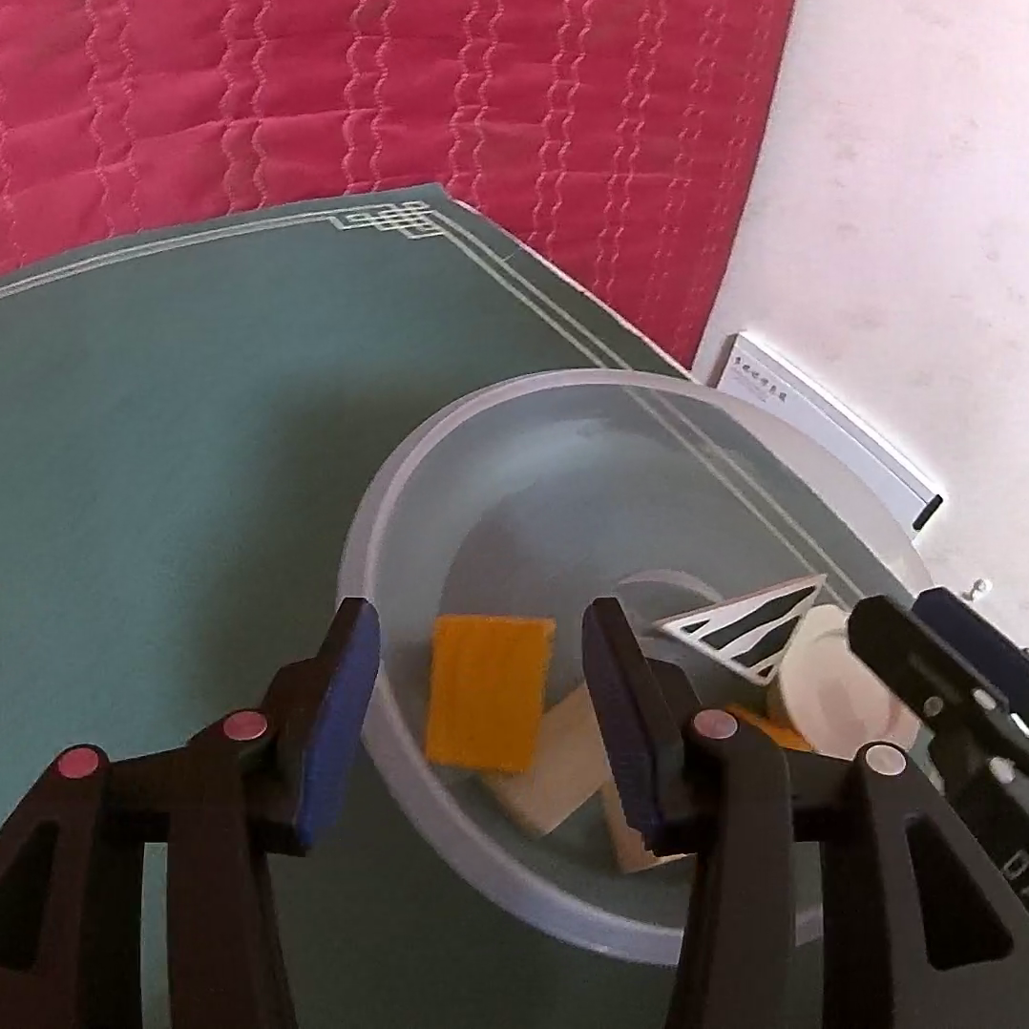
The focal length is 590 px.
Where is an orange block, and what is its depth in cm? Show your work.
Location: (489, 661)
Opposite edges: (430, 687), (544, 697)
Size in pixels = sqrt((544 - 430)^2 + (697 - 687)^2) = 114 px
Actual size ≈ 3.0 cm
Distance = focal length * actual size / size in pixels = 590 * 3.0 / 114 = 15.5 cm
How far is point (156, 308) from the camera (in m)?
0.30
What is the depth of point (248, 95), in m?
0.35
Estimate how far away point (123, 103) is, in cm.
29.8
